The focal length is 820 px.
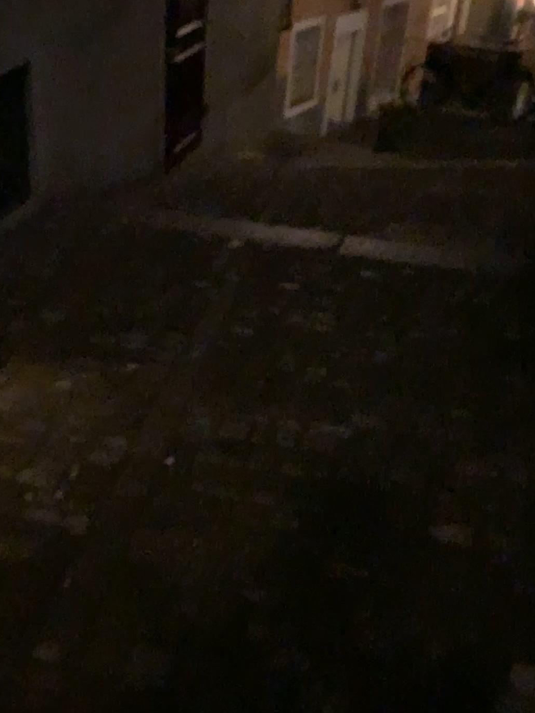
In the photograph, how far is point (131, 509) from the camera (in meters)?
2.03

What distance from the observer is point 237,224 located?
183 inches

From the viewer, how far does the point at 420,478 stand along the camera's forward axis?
90.9 inches

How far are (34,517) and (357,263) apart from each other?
2.62 meters

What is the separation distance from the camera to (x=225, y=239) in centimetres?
435

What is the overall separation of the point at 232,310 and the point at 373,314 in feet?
1.98

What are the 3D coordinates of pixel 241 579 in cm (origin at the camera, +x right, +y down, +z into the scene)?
(-6, 49, 184)

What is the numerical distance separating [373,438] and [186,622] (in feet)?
3.18

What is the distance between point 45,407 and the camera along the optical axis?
2.43 meters

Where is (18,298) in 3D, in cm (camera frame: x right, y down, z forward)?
(-100, -23, 323)

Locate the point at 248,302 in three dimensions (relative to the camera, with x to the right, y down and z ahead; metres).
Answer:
(-0.08, -0.23, 3.49)

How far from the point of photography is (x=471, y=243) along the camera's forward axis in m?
4.70

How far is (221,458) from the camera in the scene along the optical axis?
7.52 ft

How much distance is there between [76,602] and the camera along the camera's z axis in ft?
5.60

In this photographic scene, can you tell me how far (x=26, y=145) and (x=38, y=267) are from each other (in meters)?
1.13

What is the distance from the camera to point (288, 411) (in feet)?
8.48
